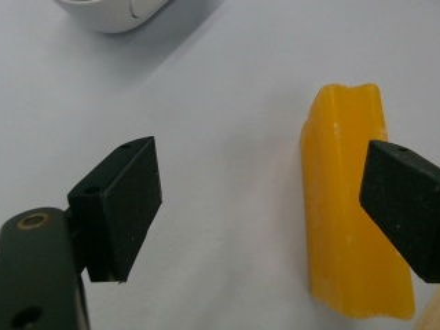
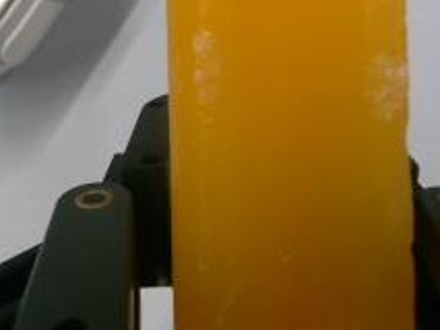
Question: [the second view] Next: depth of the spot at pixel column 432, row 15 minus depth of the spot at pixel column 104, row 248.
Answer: 147 mm

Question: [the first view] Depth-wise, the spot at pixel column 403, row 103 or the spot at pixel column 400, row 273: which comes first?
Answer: the spot at pixel column 400, row 273

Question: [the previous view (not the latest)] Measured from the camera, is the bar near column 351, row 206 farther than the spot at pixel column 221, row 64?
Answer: no

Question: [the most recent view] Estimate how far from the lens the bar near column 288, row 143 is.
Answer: 69 mm

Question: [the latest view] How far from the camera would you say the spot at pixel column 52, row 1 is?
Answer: 168 mm

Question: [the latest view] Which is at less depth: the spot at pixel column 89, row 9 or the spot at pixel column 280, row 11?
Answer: the spot at pixel column 280, row 11

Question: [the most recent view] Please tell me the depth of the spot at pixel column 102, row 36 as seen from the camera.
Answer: 213 mm

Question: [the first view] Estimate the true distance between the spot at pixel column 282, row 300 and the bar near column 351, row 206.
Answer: 84 mm

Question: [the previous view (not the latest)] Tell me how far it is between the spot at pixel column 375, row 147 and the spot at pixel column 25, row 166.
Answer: 221 mm

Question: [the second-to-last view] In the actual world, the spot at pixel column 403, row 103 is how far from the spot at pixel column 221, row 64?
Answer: 141 mm

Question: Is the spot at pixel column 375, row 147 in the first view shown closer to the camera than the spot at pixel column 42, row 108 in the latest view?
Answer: yes

